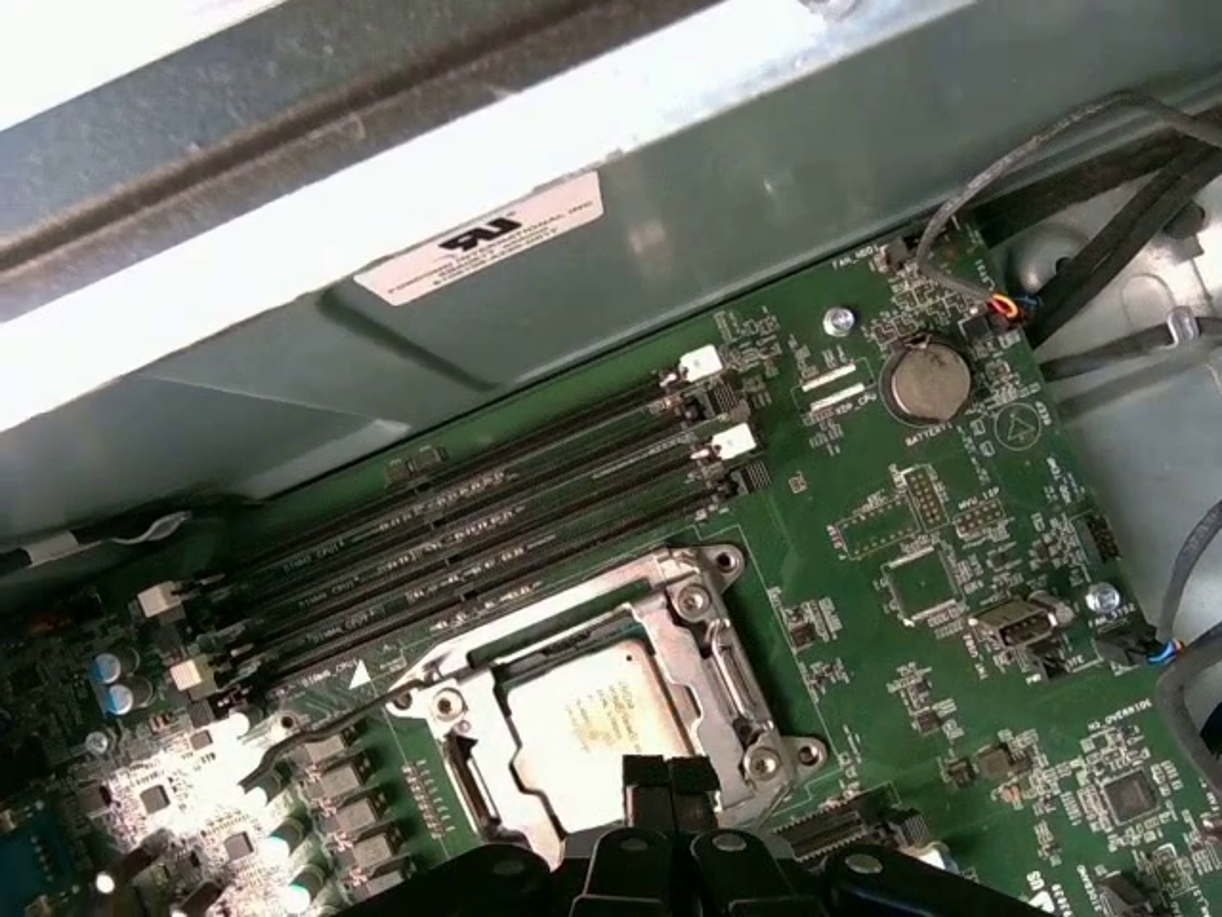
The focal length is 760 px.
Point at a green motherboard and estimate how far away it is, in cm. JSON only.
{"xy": [850, 428], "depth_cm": 19.9}
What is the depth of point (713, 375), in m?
0.195
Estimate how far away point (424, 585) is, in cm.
20.1
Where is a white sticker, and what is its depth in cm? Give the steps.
Position in the image: (569, 205)
Edges: (373, 291), (600, 191)
Size in pixels = sqrt((600 - 373)^2 + (291 - 191)^2) = 248 px
Physical size ≈ 3.0 cm
Depth = focal length * physical size / size in pixels = 760 * 3.0 / 248 = 9.2 cm
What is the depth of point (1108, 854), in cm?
19.8
